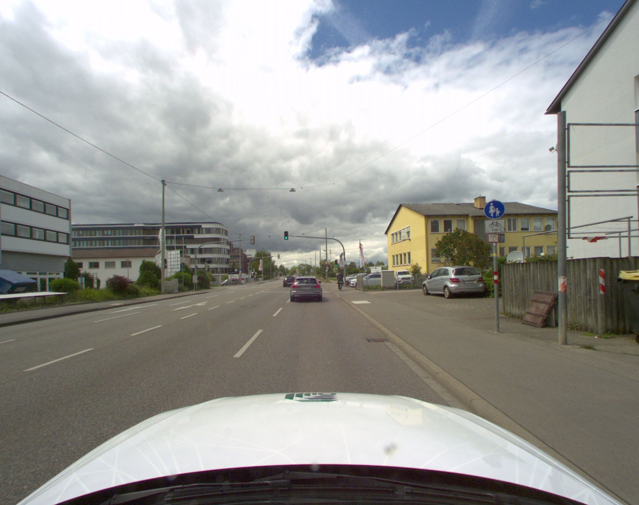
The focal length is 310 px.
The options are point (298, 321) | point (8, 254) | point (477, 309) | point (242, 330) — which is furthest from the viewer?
point (8, 254)

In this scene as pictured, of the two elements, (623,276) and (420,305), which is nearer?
(623,276)

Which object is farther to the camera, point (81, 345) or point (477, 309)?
point (477, 309)

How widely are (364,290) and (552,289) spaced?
793 inches

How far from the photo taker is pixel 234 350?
6.41 meters

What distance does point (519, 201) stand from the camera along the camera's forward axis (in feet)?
148

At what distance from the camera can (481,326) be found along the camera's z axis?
810 cm

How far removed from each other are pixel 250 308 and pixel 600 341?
499 inches

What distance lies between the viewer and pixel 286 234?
120 feet

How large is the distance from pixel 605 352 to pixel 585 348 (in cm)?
33

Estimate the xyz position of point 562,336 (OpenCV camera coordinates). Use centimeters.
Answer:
(502, 175, 667)

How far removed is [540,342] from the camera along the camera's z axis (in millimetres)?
6264

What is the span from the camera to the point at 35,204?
1611 inches

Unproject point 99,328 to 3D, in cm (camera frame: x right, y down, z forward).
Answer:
(-707, 241, 968)

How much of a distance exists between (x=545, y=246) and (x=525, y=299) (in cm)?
3577

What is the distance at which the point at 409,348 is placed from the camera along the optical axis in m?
5.98

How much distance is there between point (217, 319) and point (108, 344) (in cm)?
429

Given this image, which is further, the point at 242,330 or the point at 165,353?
the point at 242,330

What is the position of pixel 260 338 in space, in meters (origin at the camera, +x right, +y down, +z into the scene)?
(-1.50, 2.14, 7.71)

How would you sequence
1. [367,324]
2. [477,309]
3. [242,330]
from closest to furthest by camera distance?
[242,330]
[367,324]
[477,309]

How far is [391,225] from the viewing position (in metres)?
48.5

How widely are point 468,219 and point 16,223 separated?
52.1 metres

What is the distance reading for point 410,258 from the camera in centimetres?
4097
